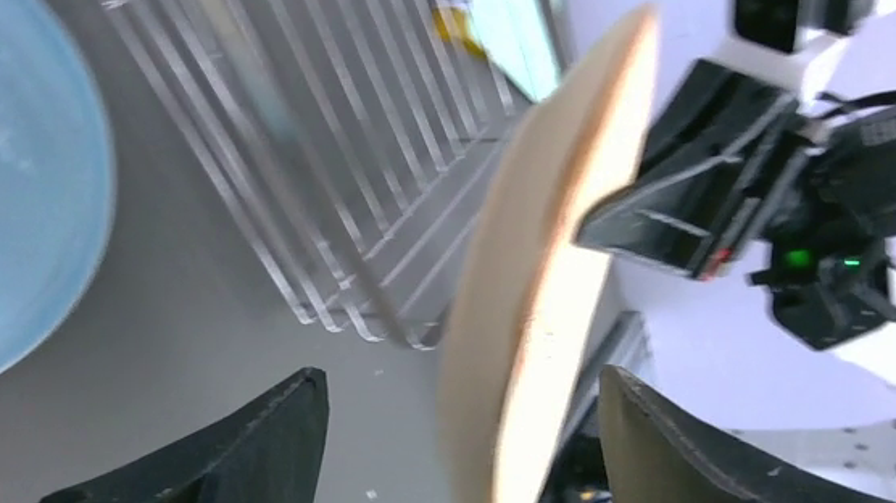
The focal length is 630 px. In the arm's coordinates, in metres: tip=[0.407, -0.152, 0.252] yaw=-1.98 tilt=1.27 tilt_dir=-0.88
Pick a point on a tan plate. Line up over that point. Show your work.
Tan plate: pixel (524, 303)
Where the gripper would land: (460, 381)
Gap right in the picture ≈ -0.009 m, after correcting for the viewing angle (in raw pixels, the point is right of the landing spot)
Gap up in the picture ≈ 0.016 m
Picture right, in the arm's axes = (cos(yaw), sin(yaw)) = (cos(-1.98), sin(-1.98)) = (-0.398, -0.917)
Picture up, in the arm's axes = (-sin(yaw), cos(yaw)) = (0.917, -0.398)
Move = gap right × picture right + gap up × picture up = -0.009 × (-0.398, -0.917) + 0.016 × (0.917, -0.398) = (0.018, 0.002) m
Goal = tip + move = (0.407, -0.152) + (0.018, 0.002) = (0.425, -0.150) m
Distance to move = √(0.018² + 0.002²) = 0.018 m
Lined up already (within 0.02 m)? 0.018 < 0.02, so yes
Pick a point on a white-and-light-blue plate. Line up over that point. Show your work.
White-and-light-blue plate: pixel (23, 199)
Where the gripper would land: (460, 381)
Gap right in the picture ≈ -0.019 m
Gap up in the picture ≈ 0.081 m
Picture right, in the arm's axes = (cos(yaw), sin(yaw)) = (cos(-1.98), sin(-1.98)) = (-0.398, -0.917)
Picture up, in the arm's axes = (-sin(yaw), cos(yaw)) = (0.917, -0.398)
Move = gap right × picture right + gap up × picture up = -0.019 × (-0.398, -0.917) + 0.081 × (0.917, -0.398) = (0.082, -0.015) m
Goal = tip + move = (0.407, -0.152) + (0.082, -0.015) = (0.489, -0.167) m
Distance to move = √(0.082² + (-0.015)²) = 0.083 m
Lined up already (within 0.02 m)? 0.083 ≥ 0.02, so no
